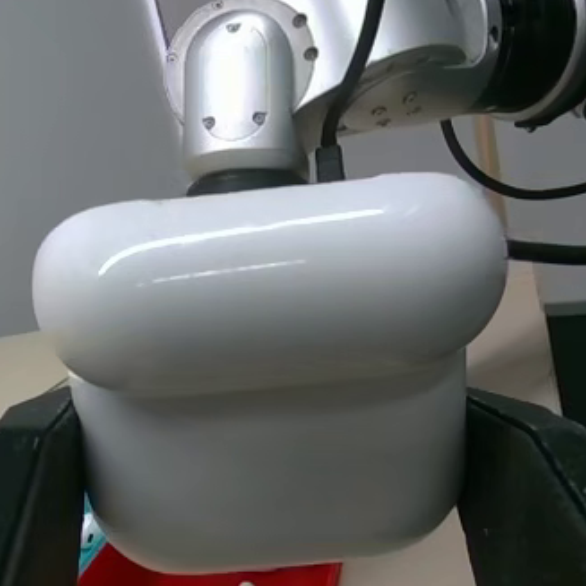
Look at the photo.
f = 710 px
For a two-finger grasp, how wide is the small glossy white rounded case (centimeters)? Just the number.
4.7
